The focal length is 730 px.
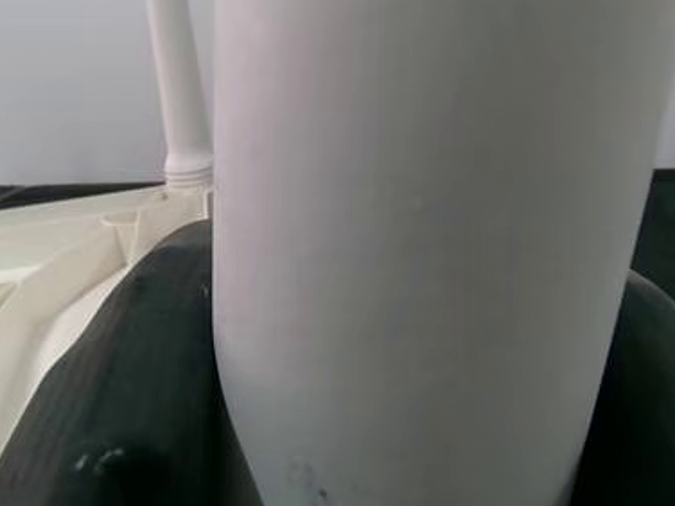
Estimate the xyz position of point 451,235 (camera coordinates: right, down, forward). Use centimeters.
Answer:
(0.8, -0.1, 5.3)

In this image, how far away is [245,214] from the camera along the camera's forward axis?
2.28 inches

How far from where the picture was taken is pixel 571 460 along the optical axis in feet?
0.215

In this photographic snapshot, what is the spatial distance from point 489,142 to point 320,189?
13 millimetres

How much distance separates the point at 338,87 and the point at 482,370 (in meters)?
0.024

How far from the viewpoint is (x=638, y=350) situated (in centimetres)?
6.6

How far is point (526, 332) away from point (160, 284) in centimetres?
3.4

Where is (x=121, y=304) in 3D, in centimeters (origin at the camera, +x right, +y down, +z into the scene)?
(-2.0, 0.5, 6.8)

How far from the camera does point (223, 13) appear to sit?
0.058 metres

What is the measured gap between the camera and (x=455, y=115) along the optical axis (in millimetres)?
53

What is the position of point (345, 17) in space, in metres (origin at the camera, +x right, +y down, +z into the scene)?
(0.001, -0.017, 0.052)

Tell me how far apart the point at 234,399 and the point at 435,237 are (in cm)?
2.3

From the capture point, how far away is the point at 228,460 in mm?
66

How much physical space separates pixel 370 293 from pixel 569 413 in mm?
21

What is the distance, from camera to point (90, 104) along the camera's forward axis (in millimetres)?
781

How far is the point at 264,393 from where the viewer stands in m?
0.061

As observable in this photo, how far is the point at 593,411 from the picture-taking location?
0.066 meters
